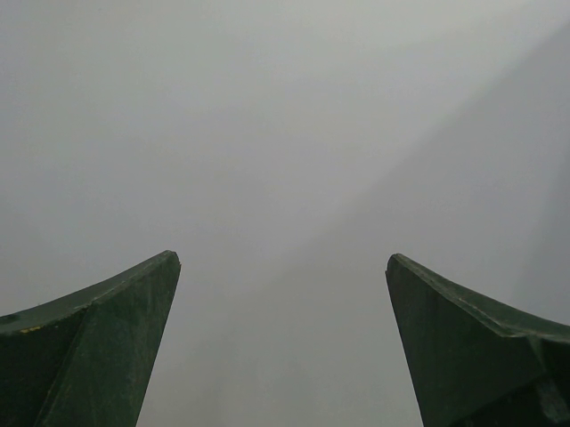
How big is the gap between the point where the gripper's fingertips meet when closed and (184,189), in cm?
25.3

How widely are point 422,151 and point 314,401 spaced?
35.6 centimetres

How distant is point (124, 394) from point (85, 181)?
0.985 feet

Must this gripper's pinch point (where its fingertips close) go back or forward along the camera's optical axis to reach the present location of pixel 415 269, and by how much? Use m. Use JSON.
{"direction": "back", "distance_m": 0.027}

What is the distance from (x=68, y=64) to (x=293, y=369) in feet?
1.35

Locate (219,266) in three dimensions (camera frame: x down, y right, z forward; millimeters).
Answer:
(54, -75, 386)

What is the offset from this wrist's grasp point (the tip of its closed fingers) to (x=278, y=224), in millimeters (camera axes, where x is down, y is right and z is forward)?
(-11, -7, 257)

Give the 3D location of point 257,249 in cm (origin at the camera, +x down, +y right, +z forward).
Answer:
(3.6, -3.4, 39.9)

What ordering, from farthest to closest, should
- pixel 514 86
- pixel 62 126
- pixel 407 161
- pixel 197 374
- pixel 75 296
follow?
pixel 514 86, pixel 407 161, pixel 197 374, pixel 62 126, pixel 75 296

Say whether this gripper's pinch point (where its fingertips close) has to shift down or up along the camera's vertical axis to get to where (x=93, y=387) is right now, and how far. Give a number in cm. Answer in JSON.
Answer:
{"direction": "down", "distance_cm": 2.4}

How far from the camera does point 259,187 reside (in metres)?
0.40

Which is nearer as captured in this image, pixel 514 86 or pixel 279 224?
pixel 279 224

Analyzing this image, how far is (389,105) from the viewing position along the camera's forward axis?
0.46m

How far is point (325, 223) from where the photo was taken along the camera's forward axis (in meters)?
0.42

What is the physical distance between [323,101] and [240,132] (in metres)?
0.11

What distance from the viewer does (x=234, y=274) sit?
391 mm

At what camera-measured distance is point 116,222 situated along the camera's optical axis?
0.35 metres

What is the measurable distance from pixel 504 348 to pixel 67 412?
0.316ft

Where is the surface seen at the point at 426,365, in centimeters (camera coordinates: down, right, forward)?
(4.7, 4.4, 11.0)

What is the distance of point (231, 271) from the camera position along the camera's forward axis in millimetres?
390

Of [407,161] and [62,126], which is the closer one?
[62,126]

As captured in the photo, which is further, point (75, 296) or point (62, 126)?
point (62, 126)

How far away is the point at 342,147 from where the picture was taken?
17.06 inches

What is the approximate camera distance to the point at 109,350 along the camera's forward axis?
94 millimetres

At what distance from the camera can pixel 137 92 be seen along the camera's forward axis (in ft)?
1.19

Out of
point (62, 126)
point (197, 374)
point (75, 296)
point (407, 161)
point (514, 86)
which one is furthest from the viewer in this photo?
point (514, 86)

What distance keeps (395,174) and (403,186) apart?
2.0 centimetres
